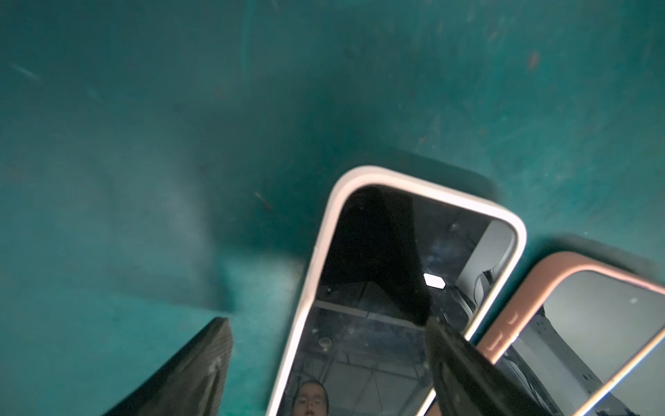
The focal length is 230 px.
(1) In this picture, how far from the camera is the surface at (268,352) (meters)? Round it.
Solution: 0.11 meters
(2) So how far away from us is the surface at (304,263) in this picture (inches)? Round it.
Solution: 4 inches
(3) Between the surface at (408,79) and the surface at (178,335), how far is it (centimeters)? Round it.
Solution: 14 centimeters
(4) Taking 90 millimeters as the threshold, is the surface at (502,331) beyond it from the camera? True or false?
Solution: true
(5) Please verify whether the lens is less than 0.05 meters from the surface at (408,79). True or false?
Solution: false
